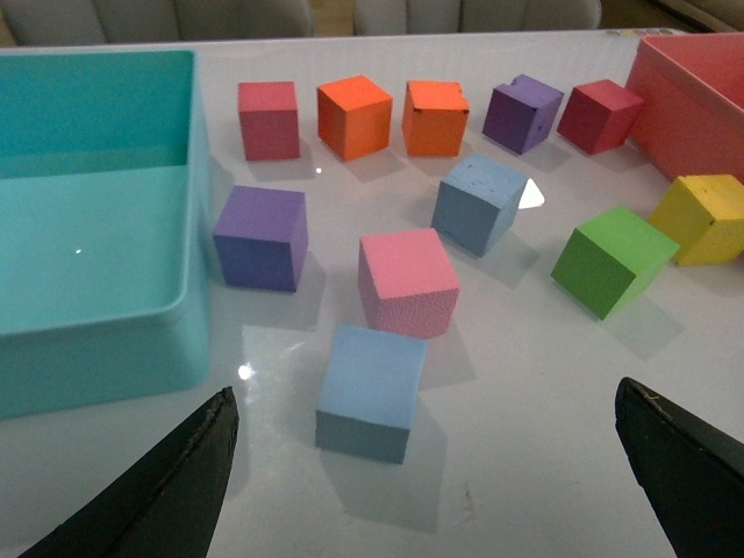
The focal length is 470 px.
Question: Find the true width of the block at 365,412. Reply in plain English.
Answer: For the block at 365,412, the width is 5.3 centimeters.

